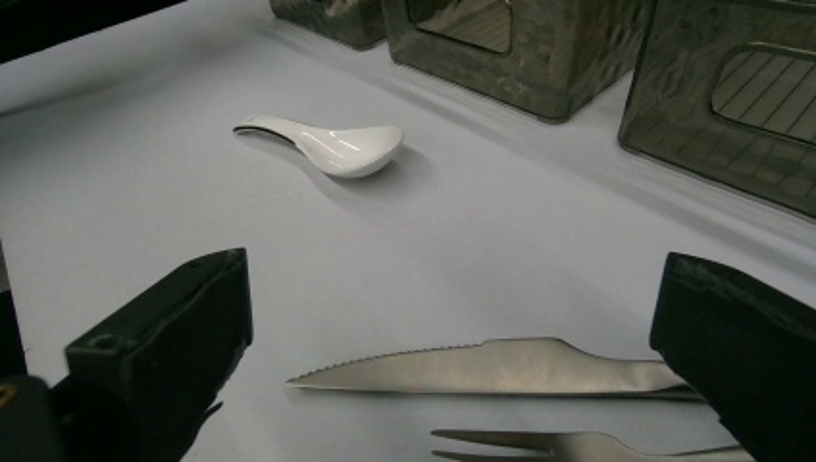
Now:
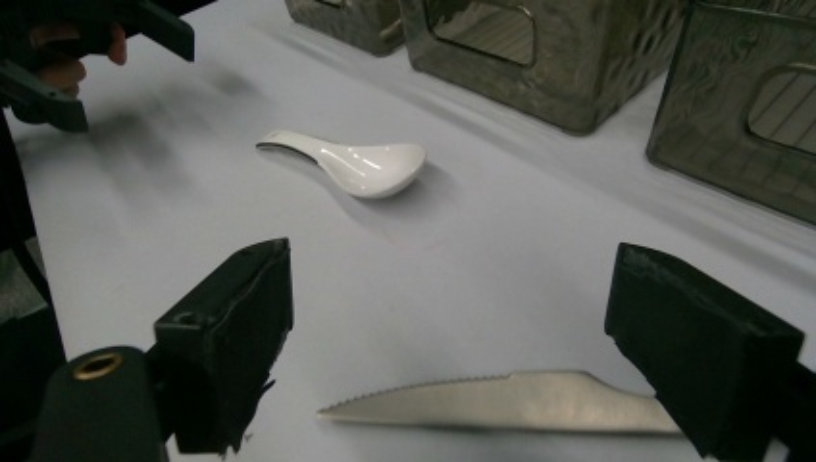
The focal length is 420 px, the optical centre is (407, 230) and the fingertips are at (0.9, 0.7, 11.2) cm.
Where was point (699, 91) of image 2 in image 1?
[667, 76]
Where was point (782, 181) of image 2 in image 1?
[746, 163]
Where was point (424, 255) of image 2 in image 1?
[399, 231]
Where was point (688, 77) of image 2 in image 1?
[656, 63]
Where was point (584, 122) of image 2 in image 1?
[558, 110]
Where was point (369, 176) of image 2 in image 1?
[346, 157]
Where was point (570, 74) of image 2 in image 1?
[546, 62]
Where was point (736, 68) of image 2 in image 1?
[700, 50]
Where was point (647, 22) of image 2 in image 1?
[618, 15]
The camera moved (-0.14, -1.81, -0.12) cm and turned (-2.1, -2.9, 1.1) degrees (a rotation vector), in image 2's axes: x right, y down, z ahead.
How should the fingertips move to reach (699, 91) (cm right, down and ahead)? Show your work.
Match in image 1: (667, 76)
Lens distortion: small
Without the rotation = (667, 76) rotated by (2.1, 2.9, -1.1) degrees = (698, 47)
Parallax in y = 47 − 91 = -44 px
Pixels from centre = 47 − 230 = -183 px
Depth = (focal length × move down − pixels from centre × move ahead) ÷ parallax = (420 × (-1.81) − (-183) × (-0.12)) ÷ (-44) = (-760.2 − 21.96) ÷ (-44) = -782.16 ÷ (-44) = 17.8 cm
Right of the camera ≈ 12.5 cm
Down from the camera ≈ -6.0 cm
From the fingertips = (right, down, depth) − fingertips = (12.5, -6.0, 17.8) − (0.9, 0.7, 11.2) = (11.6, -6.7, 6.6) cm
Would closing now pinch that exact spot? no
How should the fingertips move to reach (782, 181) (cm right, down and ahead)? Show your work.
Match in image 1: (746, 163)
Lens distortion: small
Without the rotation = (746, 163) rotated by (2.1, 2.9, -1.1) degrees = (784, 137)
Parallax in y = 137 − 181 = -44 px
Pixels from centre = 137 − 230 = -93 px
Depth = (focal length × move down − pixels from centre × move ahead) ÷ parallax = (420 × (-1.81) − (-93) × (-0.12)) ÷ (-44) = (-760.2 − 11.16) ÷ (-44) = -771.36 ÷ (-44) = 17.5 cm
Right of the camera ≈ 15.8 cm
Down from the camera ≈ -2.1 cm
From the fingertips = (right, down, depth) − fingertips = (15.8, -2.1, 17.5) − (0.9, 0.7, 11.2) = (14.9, -2.8, 6.3) cm
Would closing now pinch that exact spot? no
